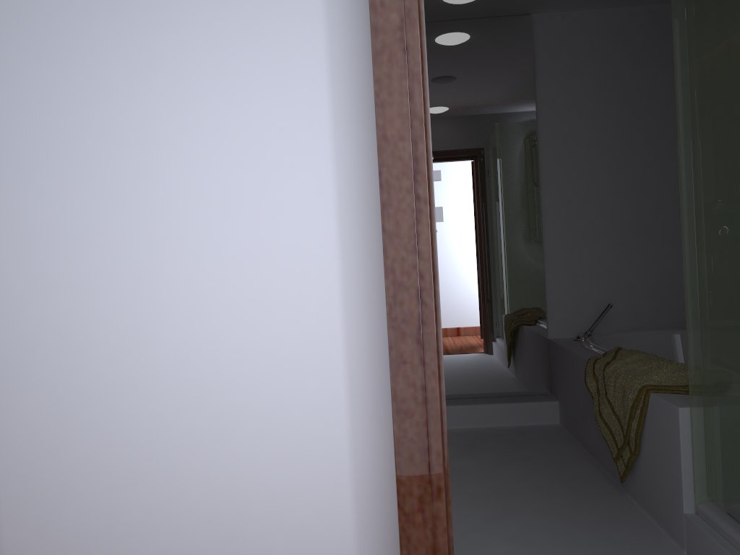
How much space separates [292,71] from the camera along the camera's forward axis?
44.0 inches

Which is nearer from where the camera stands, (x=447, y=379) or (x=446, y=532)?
(x=446, y=532)

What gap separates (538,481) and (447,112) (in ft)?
6.87

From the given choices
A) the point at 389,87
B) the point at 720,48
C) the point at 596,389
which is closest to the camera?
the point at 389,87

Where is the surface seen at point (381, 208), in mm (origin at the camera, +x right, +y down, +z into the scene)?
(20, -114, 1061)

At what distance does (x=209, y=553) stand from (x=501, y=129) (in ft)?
10.0

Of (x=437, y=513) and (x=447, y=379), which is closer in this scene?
(x=437, y=513)

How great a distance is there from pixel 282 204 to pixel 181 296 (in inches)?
9.6

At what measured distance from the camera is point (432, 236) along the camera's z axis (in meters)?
1.09

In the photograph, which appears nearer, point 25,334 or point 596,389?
point 25,334

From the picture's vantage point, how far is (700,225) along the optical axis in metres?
1.88

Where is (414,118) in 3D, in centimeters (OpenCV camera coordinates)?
(7, -26, 106)

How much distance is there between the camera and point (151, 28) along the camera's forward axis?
1127 millimetres

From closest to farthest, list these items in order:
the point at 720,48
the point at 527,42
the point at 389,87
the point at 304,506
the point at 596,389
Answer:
the point at 389,87, the point at 304,506, the point at 720,48, the point at 596,389, the point at 527,42

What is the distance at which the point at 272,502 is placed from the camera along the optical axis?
1136 millimetres

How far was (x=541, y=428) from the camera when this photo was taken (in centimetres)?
348

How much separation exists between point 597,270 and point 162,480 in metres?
3.09

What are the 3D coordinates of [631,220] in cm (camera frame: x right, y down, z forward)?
(150, -33, 368)

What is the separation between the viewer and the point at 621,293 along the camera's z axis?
12.1 ft

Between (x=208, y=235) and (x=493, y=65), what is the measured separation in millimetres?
2966

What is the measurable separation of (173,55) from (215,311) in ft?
1.50

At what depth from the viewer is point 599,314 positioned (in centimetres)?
370

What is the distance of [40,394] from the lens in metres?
1.15
